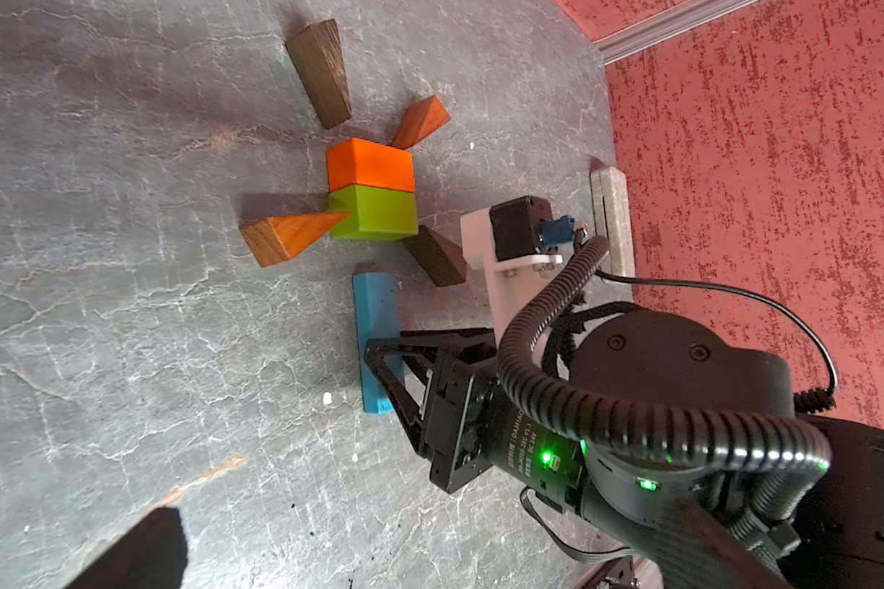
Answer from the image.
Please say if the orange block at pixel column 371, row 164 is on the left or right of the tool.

Left

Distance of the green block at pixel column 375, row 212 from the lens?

330 millimeters

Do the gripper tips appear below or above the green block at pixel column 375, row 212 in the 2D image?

Below

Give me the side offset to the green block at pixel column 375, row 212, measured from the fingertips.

31 millimeters left

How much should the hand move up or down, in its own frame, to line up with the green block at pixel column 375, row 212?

39 millimeters down

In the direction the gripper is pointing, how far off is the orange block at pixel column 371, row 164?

261 millimeters

